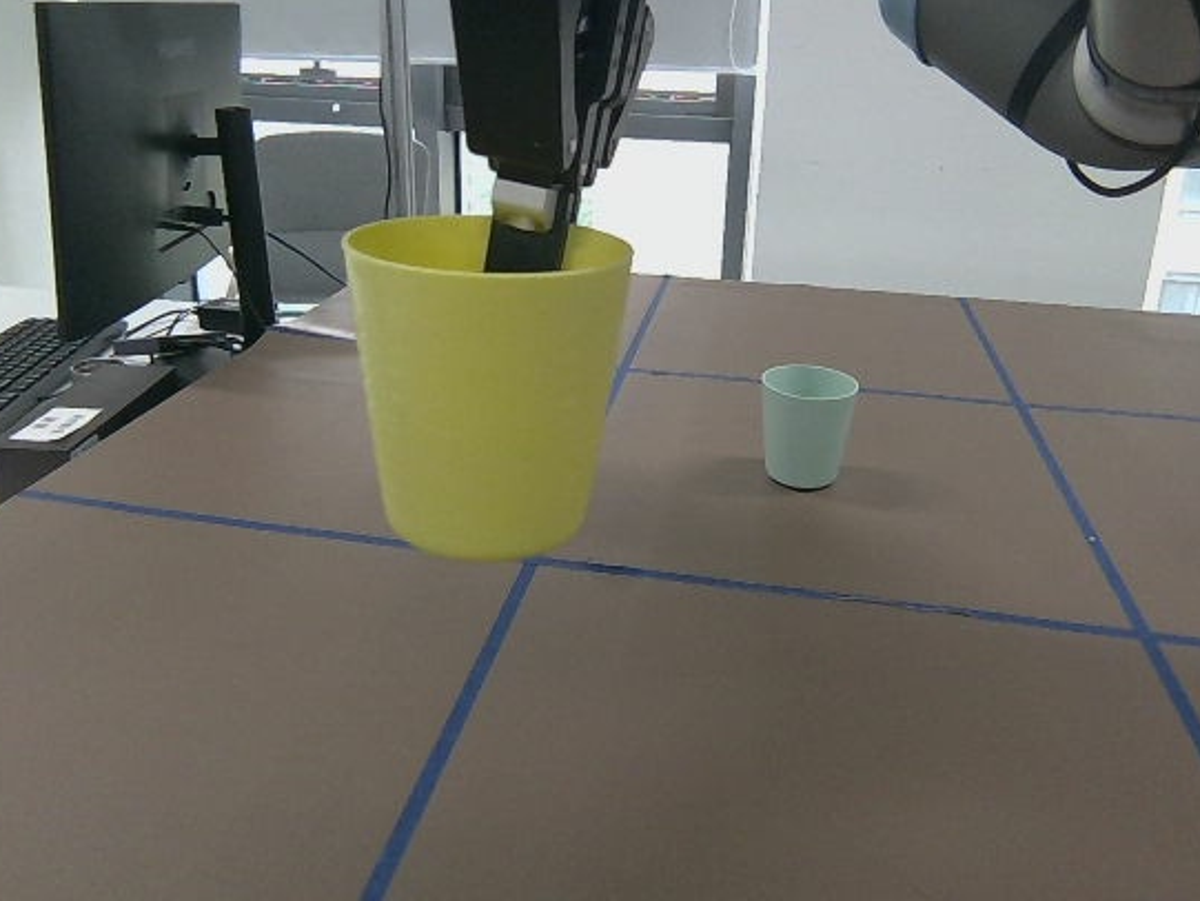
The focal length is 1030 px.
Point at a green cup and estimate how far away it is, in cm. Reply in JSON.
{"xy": [810, 400], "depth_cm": 79.9}
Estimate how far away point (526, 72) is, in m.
0.243
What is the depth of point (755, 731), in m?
0.553
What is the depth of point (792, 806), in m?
0.504
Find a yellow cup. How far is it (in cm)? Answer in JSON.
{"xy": [489, 367], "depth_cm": 26.1}
